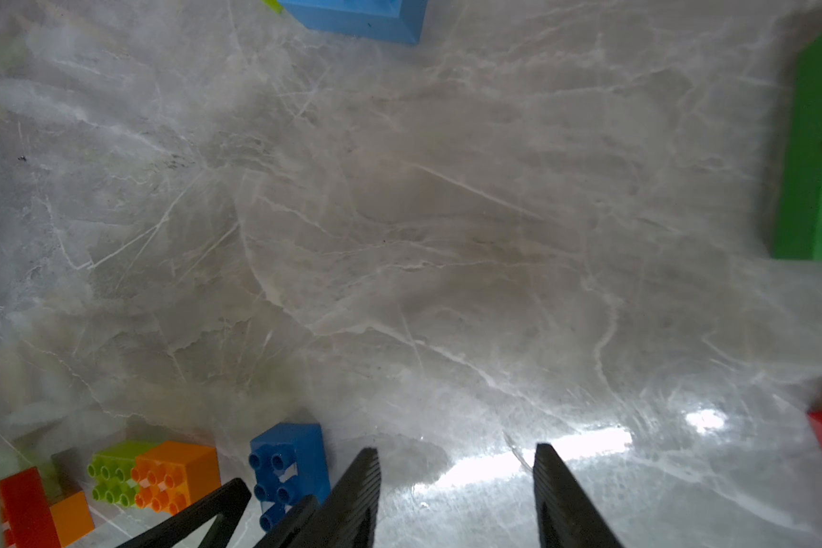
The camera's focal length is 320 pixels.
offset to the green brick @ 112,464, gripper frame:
left: 0.226 metres, down: 0.109 metres, forward: 0.077 metres
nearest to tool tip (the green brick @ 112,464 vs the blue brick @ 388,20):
the blue brick
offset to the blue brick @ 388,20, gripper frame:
left: 0.026 metres, up: 0.119 metres, forward: 0.099 metres
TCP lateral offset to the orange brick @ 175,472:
left: 0.166 metres
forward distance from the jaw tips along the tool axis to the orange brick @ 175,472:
0.062 metres
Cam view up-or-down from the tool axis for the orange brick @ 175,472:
down
